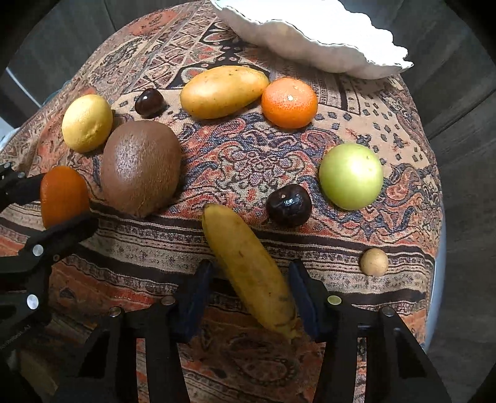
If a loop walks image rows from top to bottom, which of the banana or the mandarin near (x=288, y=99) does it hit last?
the banana
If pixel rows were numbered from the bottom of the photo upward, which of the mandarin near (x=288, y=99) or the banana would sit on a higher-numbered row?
the mandarin
